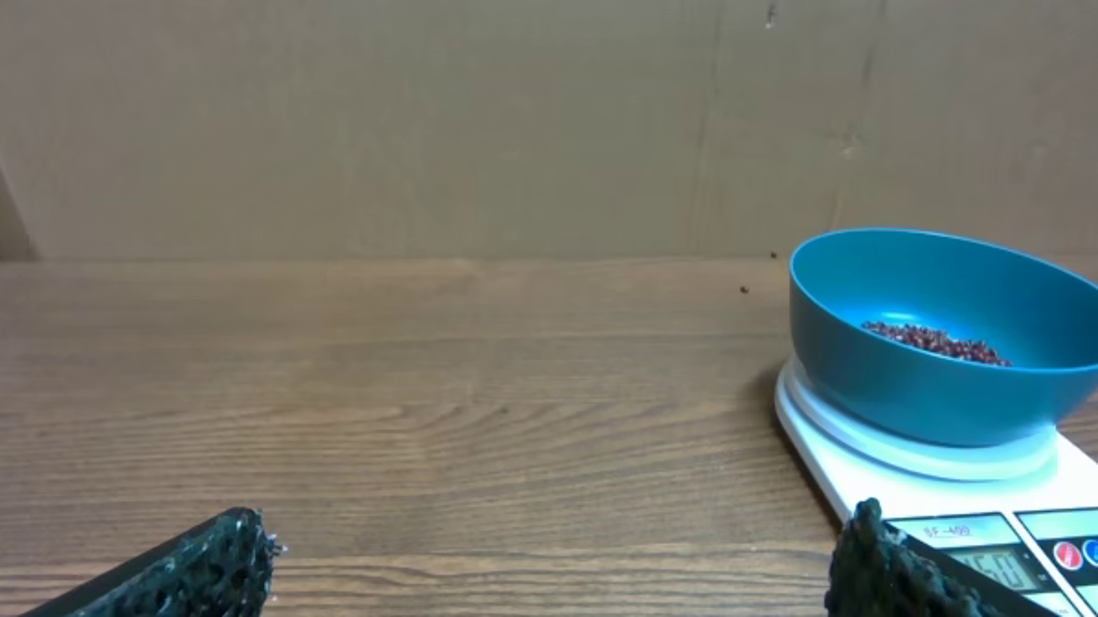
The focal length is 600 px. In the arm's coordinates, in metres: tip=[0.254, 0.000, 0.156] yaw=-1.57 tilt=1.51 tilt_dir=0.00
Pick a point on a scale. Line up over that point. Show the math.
Scale: at (1018, 504)
Spot straight below the gripper: below the image
Error right in the image ≈ 0.234 m
Error up in the image ≈ 0.149 m
Image right, in the arm's axes = (cos(yaw), sin(yaw)) = (cos(-1.57), sin(-1.57)) = (0.001, -1.000)
Image up, in the arm's axes = (-sin(yaw), cos(yaw)) = (1.000, 0.001)
Move = error right × image right + error up × image up = 0.234 × (0.001, -1.000) + 0.149 × (1.000, 0.001) = (0.149, -0.234) m
New position = tip + move = (0.254, 0.000) + (0.149, -0.234) = (0.403, -0.234) m
Distance to move = √(0.149² + (-0.234)²) = 0.277 m
Lined up already (within 0.02 m)? 0.277 ≥ 0.02, so no
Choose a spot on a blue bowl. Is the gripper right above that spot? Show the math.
Blue bowl: at (959, 285)
Spot straight below the gripper: below the image
Error right in the image ≈ 0.265 m
Error up in the image ≈ 0.287 m
Image right, in the arm's axes = (cos(yaw), sin(yaw)) = (cos(-1.57), sin(-1.57)) = (0.001, -1.000)
Image up, in the arm's axes = (-sin(yaw), cos(yaw)) = (1.000, 0.001)
Move = error right × image right + error up × image up = 0.265 × (0.001, -1.000) + 0.287 × (1.000, 0.001) = (0.287, -0.265) m
New position = tip + move = (0.254, 0.000) + (0.287, -0.265) = (0.541, -0.265) m
Distance to move = √(0.287² + (-0.265)²) = 0.391 m
Lined up (within 0.02 m)? 0.391 ≥ 0.02, so no
